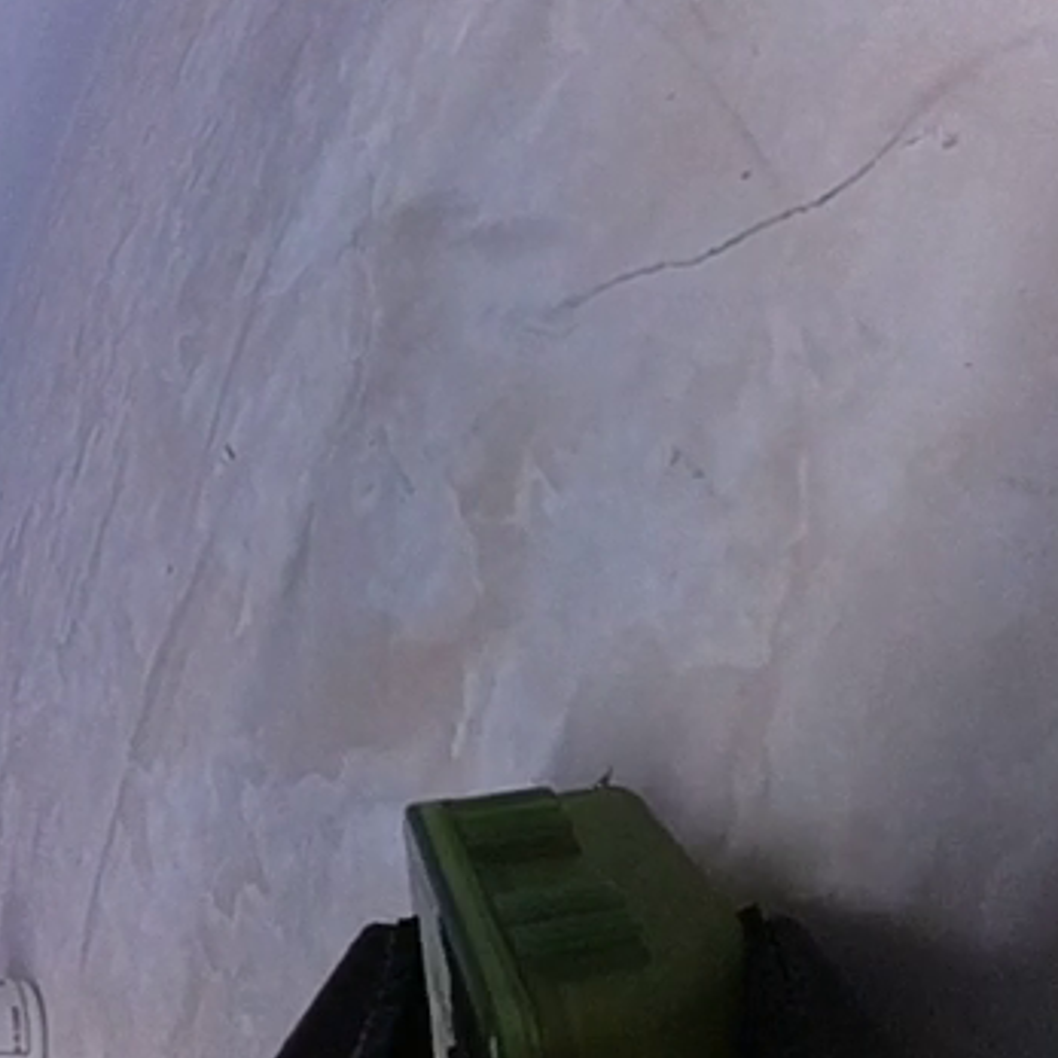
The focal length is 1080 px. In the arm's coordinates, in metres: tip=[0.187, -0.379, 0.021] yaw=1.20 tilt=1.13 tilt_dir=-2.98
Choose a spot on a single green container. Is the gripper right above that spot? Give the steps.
Single green container: pixel (571, 955)
Spot straight below the gripper: (580, 965)
Error right in the image ≈ 0.013 m
Error up in the image ≈ 0.002 m
Image right, in the arm's axes = (cos(yaw), sin(yaw)) = (cos(1.20), sin(1.20)) = (0.362, 0.932)
Image up, in the arm's axes = (-sin(yaw), cos(yaw)) = (-0.932, 0.362)
Move = error right × image right + error up × image up = 0.013 × (0.362, 0.932) + 0.002 × (-0.932, 0.362) = (0.003, 0.013) m
Target = tip + move = (0.187, -0.379) + (0.003, 0.013) = (0.190, -0.366) m
Length of the move = √(0.003² + 0.013²) = 0.013 m
Lined up (within 0.02 m)? 0.013 < 0.02, so yes
